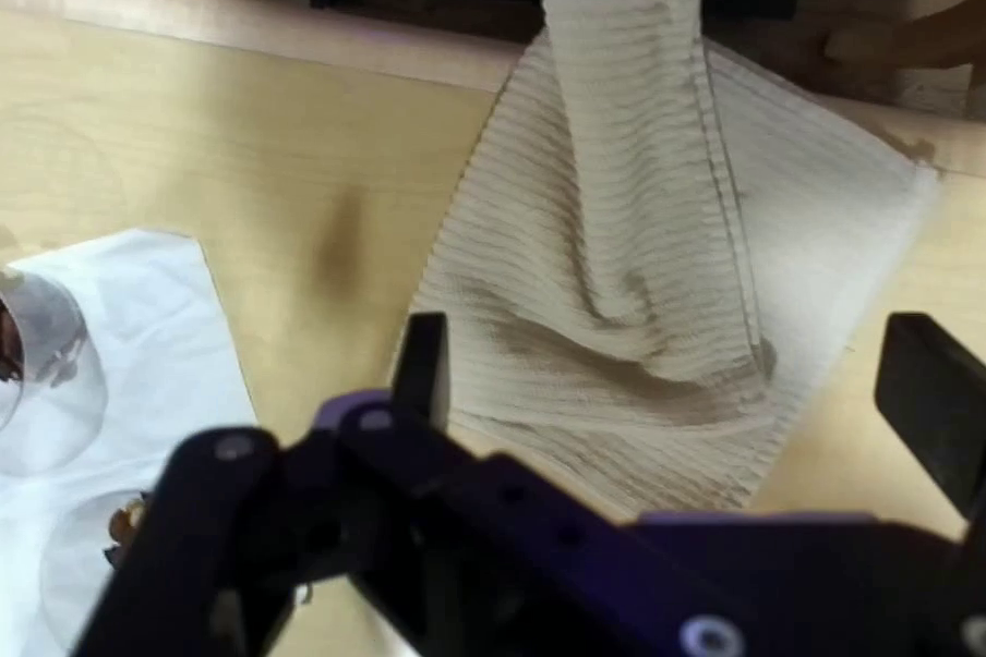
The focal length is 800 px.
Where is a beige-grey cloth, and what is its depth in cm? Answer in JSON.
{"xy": [618, 339], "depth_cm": 36.0}
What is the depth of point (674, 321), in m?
0.361
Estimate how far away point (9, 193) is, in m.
0.399
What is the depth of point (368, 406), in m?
0.117
